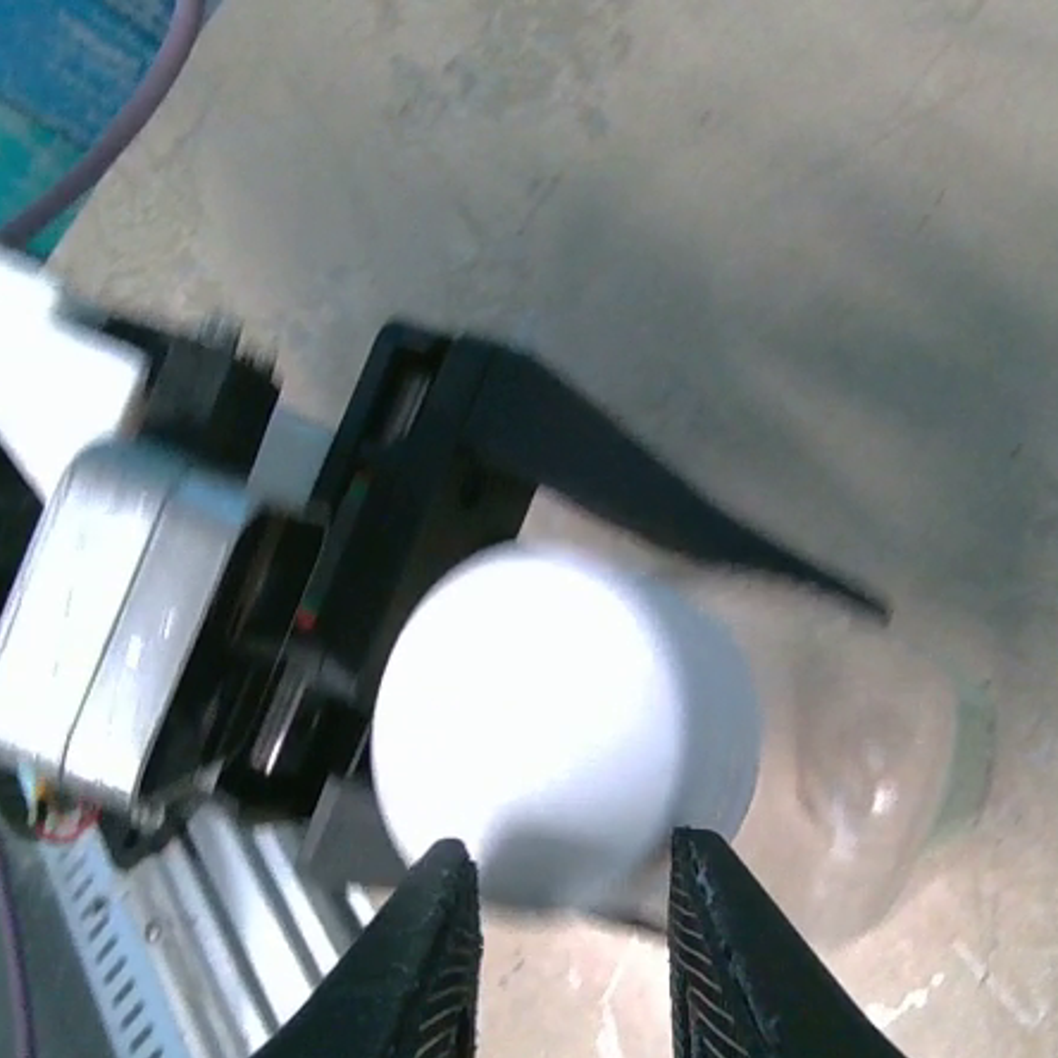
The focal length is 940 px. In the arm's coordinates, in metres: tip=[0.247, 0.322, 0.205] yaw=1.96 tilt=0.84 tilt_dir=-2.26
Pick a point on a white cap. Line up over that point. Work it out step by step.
White cap: at (568, 713)
Where the gripper would land: (574, 884)
Offset right in the image ≈ 0.002 m
Offset up in the image ≈ 0.016 m
Image right, in the arm's axes = (cos(yaw), sin(yaw)) = (cos(1.96), sin(1.96)) = (-0.379, 0.925)
Image up, in the arm's axes = (-sin(yaw), cos(yaw)) = (-0.925, -0.379)
Move = offset right × image right + offset up × image up = 0.002 × (-0.379, 0.925) + 0.016 × (-0.925, -0.379) = (-0.016, -0.004) m
New position = tip + move = (0.247, 0.322) + (-0.016, -0.004) = (0.231, 0.318) m
Length of the move = √((-0.016)² + (-0.004)²) = 0.016 m
Lined up already (within 0.02 m)? 0.016 < 0.02, so yes
